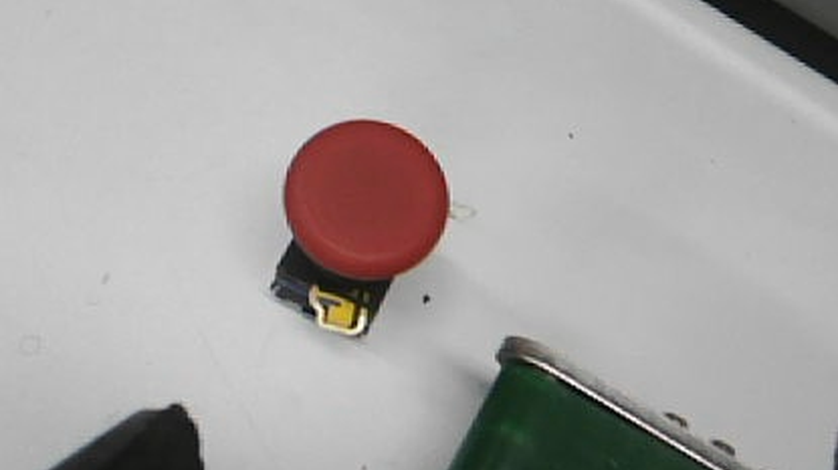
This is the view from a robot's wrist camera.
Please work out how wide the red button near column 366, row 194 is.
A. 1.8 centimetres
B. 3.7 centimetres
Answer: B. 3.7 centimetres
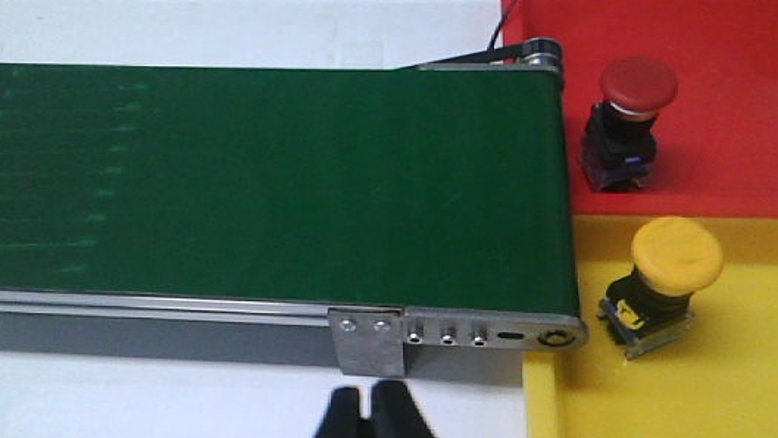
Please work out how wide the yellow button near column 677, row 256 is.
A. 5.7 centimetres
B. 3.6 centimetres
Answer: B. 3.6 centimetres
